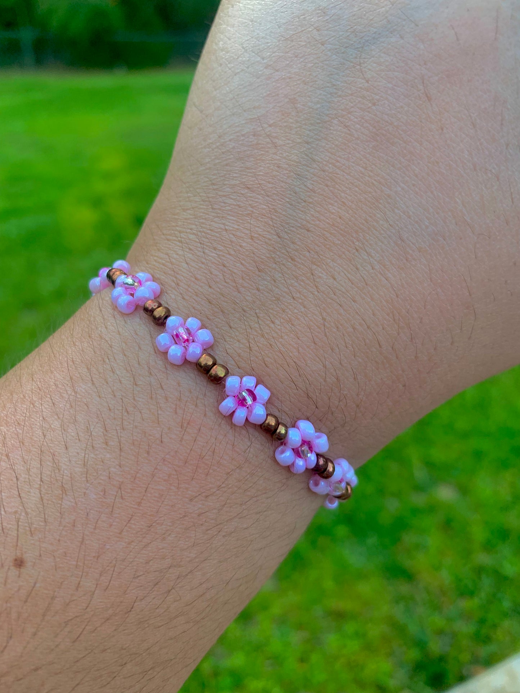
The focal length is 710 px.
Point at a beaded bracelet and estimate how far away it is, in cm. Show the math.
Pixel: (236, 387)
Edges: (103, 268), (351, 495)
Size in pixels = √((351 − 103)² + (495 − 268)²) = 336 px
Real size ≈ 5.6 cm
Depth = focal length × real size / size in pixels = 710 × 5.6 / 336 = 11.8 cm
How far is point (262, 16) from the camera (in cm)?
12.5
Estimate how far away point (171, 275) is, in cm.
12.3
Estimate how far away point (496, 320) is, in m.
0.123
